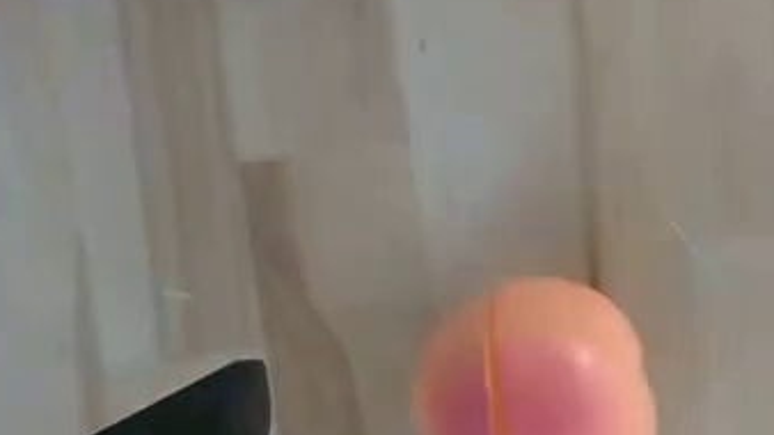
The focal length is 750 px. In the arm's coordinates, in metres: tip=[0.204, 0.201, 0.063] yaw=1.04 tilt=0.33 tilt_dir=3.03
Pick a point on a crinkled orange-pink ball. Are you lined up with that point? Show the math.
Crinkled orange-pink ball: pixel (532, 401)
Where the gripper would land: (562, 355)
Error right in the picture ≈ -0.006 m
Error up in the picture ≈ -0.008 m
Picture right, in the arm's axes = (cos(yaw), sin(yaw)) = (cos(1.04), sin(1.04)) = (0.506, 0.862)
Picture up, in the arm's axes = (-sin(yaw), cos(yaw)) = (-0.862, 0.506)
Move = error right × picture right + error up × picture up = -0.006 × (0.506, 0.862) + (-0.008) × (-0.862, 0.506) = (0.004, -0.009) m
New position = tip + move = (0.204, 0.201) + (0.004, -0.009) = (0.208, 0.192) m
Distance to move = √(0.004² + (-0.009)²) = 0.010 m
Lined up (within 0.02 m)? 0.010 < 0.02, so yes
